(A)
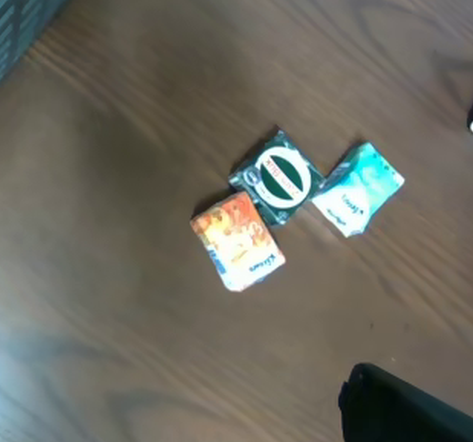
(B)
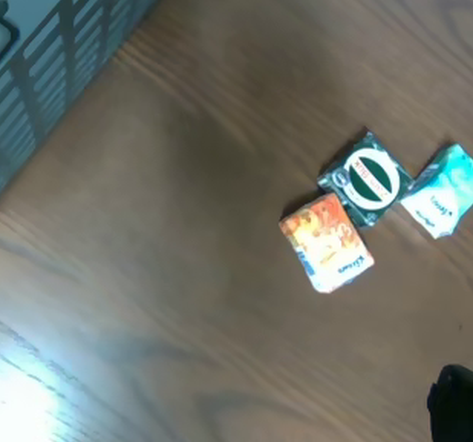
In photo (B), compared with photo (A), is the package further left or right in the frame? right
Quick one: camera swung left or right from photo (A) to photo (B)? left
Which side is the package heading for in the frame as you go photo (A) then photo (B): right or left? right
